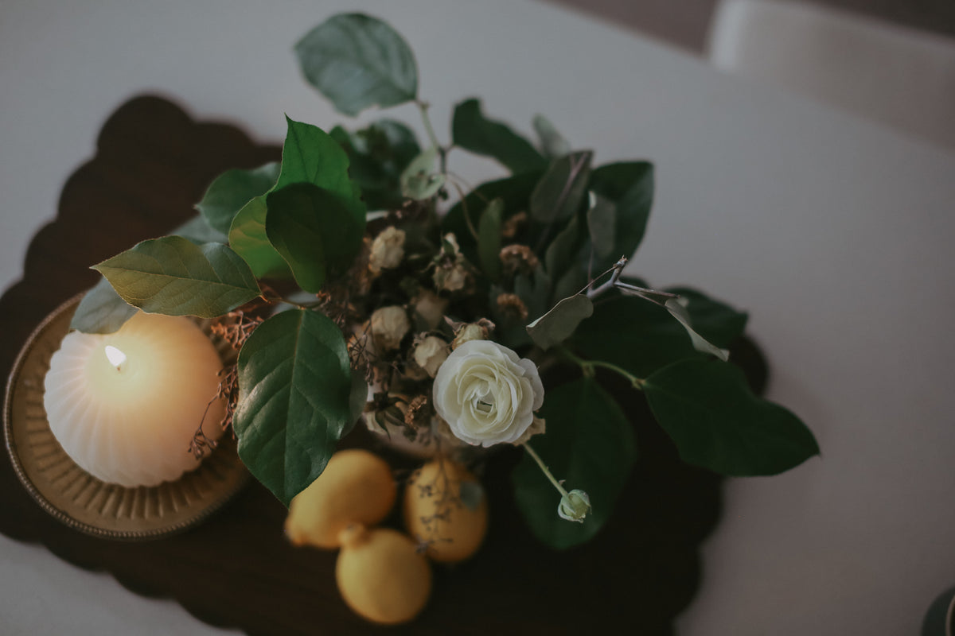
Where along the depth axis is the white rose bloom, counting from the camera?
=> 13.6 inches from the camera.
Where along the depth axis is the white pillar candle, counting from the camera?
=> 17.3 inches from the camera.
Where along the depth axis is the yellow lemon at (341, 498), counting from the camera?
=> 19.1 inches from the camera.
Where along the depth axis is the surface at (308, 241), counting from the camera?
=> 15.3 inches from the camera.
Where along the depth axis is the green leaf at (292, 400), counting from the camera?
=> 14.4 inches from the camera.
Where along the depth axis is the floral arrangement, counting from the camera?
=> 16.6 inches from the camera.
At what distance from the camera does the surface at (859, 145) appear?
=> Roughly 27.0 inches from the viewpoint.
